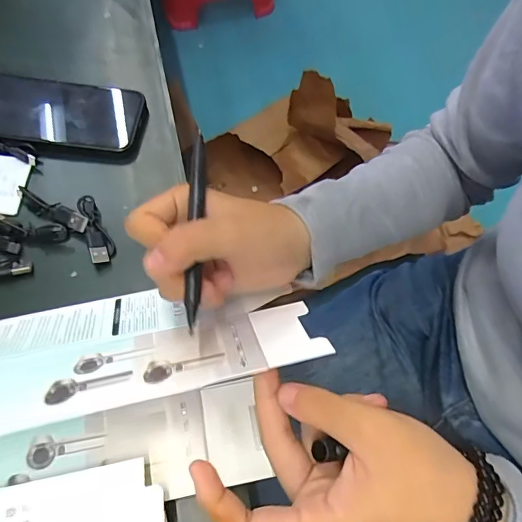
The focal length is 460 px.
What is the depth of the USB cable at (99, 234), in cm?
35.3
